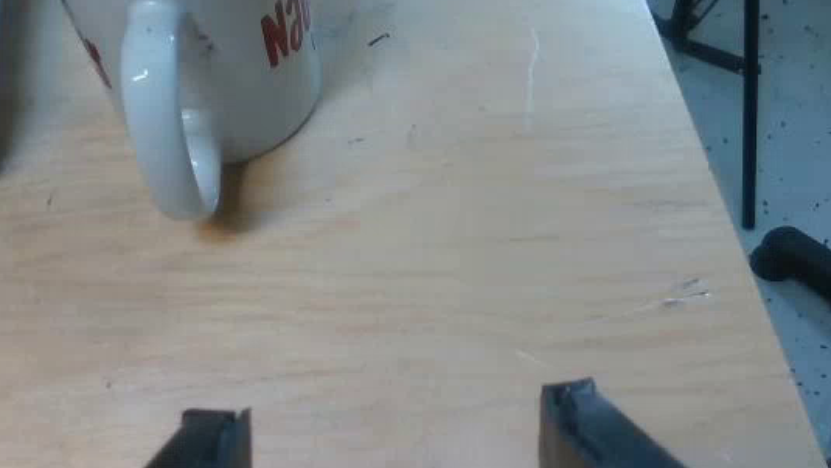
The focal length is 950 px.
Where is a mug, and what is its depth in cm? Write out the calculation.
Pixel: (238, 50)
Endpoints: (86, 48), (307, 5)
Size in pixels = sqrt((307 - 86)**2 + (48 - 5)**2) = 225 px
Actual size ~ 7.6 cm
Depth = focal length * actual size / size in pixels = 950 * 7.6 / 225 = 32.1 cm
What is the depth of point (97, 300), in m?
0.331
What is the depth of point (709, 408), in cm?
29.4
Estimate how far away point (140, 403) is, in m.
0.309
